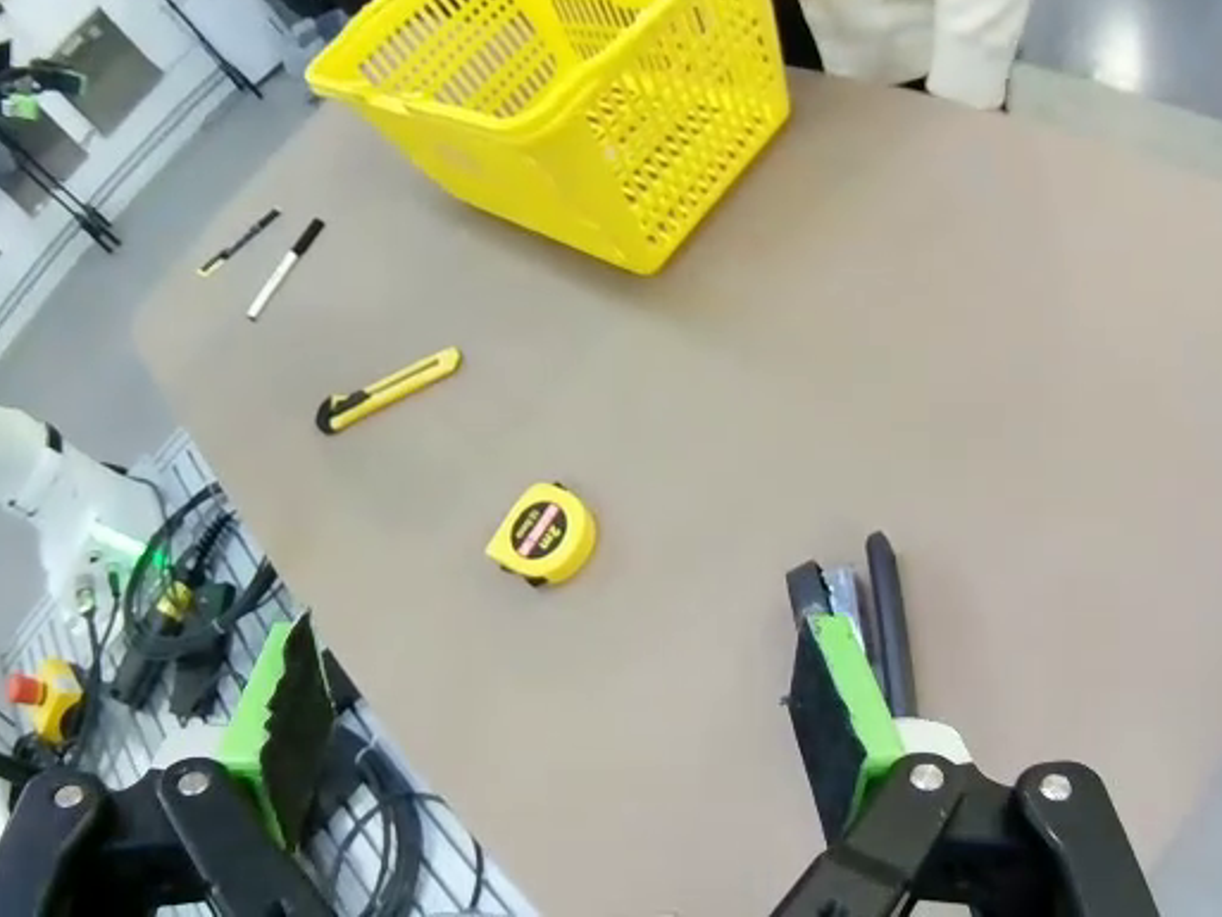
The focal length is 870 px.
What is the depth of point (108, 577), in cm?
93.1
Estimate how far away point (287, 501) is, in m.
0.694
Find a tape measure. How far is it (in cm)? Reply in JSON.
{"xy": [544, 541], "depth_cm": 51.7}
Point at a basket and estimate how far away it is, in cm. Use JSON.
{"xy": [556, 17], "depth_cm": 79.7}
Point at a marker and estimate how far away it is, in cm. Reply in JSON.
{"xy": [313, 232], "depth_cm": 92.7}
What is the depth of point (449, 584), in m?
0.563
